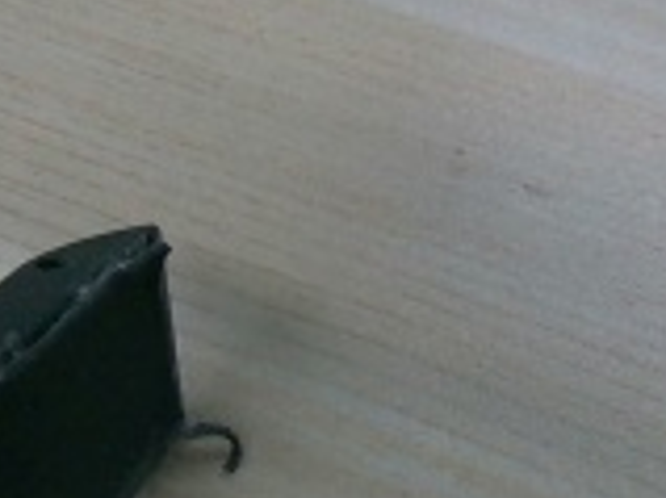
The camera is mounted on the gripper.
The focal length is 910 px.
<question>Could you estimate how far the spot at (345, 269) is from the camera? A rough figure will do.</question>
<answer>About 0.11 meters.</answer>
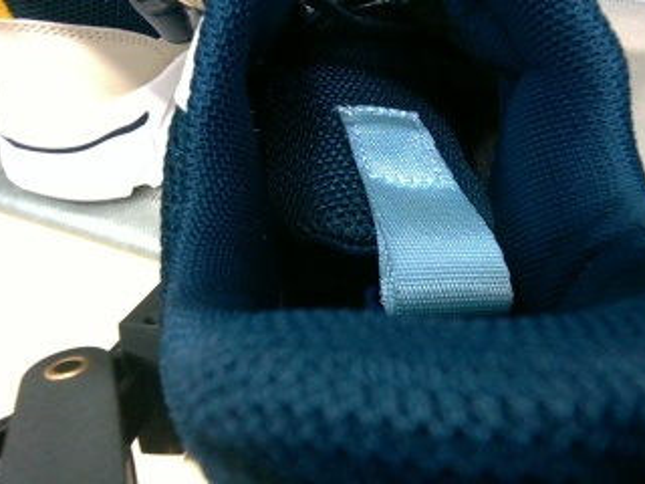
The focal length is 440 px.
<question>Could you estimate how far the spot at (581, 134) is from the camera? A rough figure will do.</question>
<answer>About 0.06 meters.</answer>
